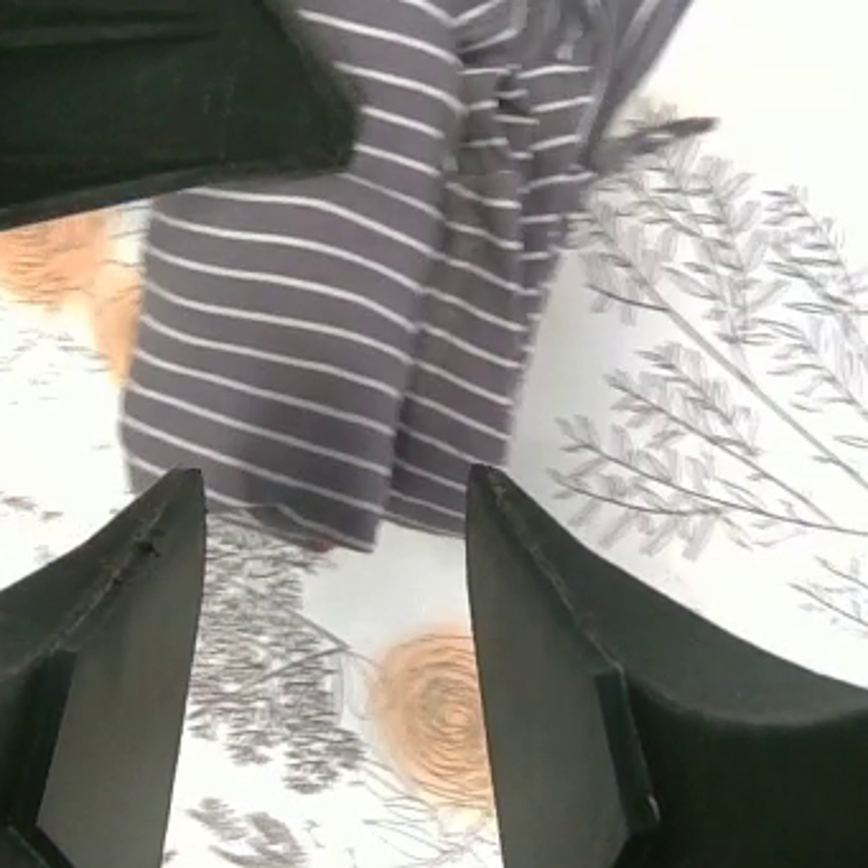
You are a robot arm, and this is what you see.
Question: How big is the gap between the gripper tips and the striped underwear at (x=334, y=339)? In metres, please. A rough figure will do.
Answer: 0.03 m.

